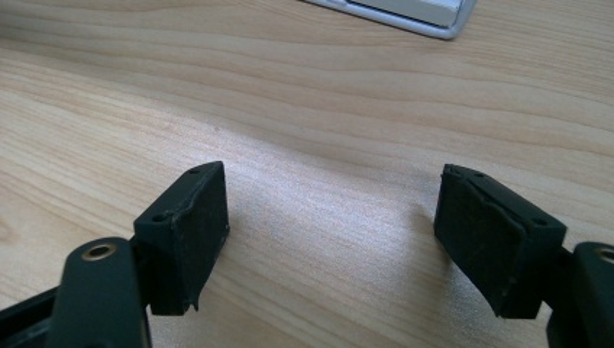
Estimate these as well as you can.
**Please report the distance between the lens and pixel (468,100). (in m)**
0.133 m

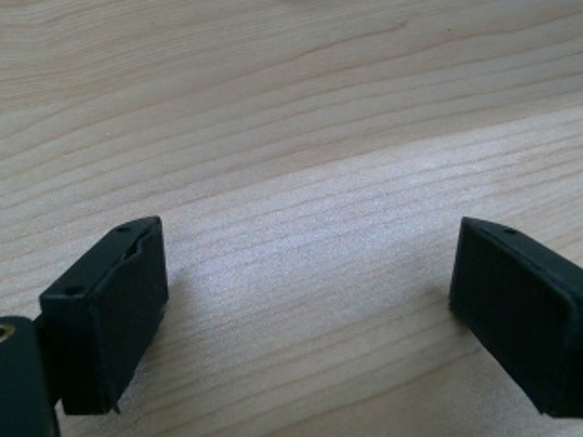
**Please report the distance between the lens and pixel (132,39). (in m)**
0.152 m

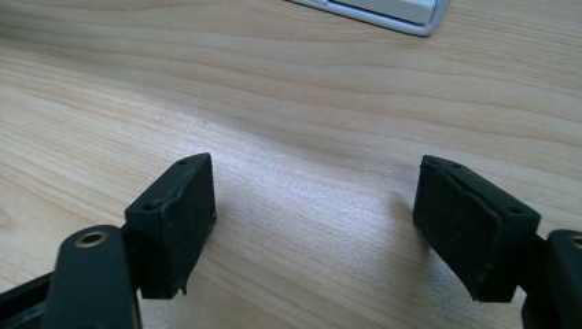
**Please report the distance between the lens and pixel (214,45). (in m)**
0.146 m

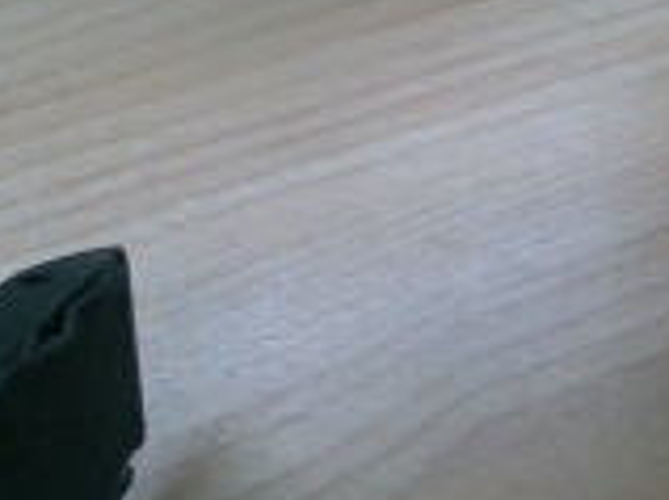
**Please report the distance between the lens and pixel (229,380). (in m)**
0.116 m

